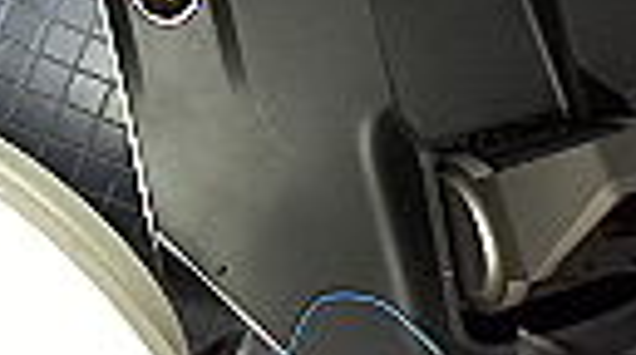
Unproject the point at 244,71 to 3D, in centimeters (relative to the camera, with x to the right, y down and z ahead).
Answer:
(-6.4, -9.2, 38.2)

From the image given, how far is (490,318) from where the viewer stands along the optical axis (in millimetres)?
415

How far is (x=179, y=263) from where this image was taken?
0.367 meters

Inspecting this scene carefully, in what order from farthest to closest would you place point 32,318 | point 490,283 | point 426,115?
point 426,115, point 490,283, point 32,318

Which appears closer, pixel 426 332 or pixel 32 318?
pixel 32 318

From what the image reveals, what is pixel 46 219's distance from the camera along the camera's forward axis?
0.733 ft

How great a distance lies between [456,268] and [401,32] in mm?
242

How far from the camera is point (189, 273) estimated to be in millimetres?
374

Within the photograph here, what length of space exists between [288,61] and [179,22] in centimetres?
9.7

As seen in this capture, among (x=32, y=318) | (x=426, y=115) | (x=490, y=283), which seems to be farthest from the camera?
(x=426, y=115)

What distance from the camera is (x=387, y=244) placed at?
0.395m

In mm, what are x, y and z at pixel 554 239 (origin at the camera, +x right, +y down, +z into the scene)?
(153, 40, 287)

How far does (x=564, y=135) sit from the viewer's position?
39.8 cm

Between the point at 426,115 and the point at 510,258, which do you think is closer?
the point at 510,258

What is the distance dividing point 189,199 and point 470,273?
236mm

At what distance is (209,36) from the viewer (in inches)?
14.83

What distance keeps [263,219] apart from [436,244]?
0.145 meters

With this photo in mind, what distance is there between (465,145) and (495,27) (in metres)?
0.133

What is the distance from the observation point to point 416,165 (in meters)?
0.365

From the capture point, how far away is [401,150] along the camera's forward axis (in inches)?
14.86

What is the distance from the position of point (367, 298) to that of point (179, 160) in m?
0.200

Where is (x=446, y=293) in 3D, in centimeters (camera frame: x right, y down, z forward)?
(10.7, 9.7, 36.8)
